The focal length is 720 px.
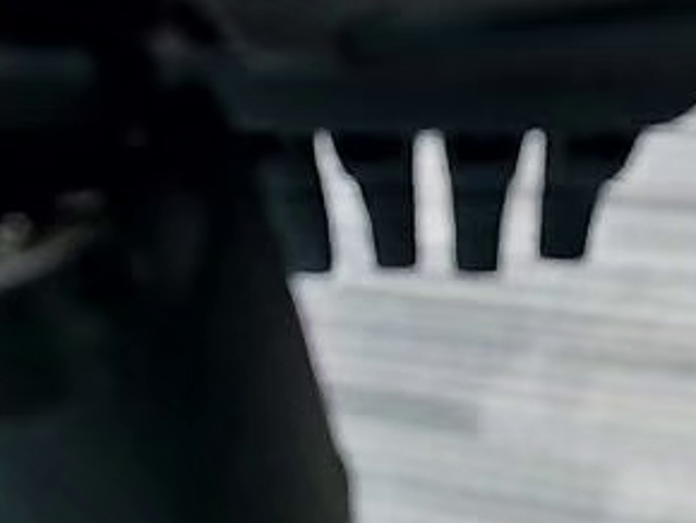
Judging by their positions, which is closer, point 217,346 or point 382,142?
point 217,346

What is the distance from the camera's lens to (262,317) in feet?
0.213

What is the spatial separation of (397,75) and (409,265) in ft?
0.251

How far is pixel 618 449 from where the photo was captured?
627 millimetres

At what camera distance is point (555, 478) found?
0.637 meters

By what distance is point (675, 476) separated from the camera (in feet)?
1.989

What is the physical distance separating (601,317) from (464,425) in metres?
0.167

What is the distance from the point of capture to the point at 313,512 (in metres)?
0.070

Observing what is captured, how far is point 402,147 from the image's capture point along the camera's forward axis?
0.102m

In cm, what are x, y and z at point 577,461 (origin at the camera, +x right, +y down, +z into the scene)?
(21.0, 18.5, 63.5)

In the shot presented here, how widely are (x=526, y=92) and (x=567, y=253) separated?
7.6cm

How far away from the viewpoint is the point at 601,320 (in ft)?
2.174

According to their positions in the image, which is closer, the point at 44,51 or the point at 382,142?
the point at 44,51

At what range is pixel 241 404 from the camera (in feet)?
0.205

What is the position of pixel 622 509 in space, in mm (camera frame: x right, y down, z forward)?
(245, 224, 612)

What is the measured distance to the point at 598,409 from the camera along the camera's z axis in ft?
2.106

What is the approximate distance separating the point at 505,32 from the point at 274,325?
3.2 centimetres

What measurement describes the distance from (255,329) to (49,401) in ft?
0.053

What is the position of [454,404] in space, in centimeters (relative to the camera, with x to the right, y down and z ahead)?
(10.3, 13.7, 68.4)
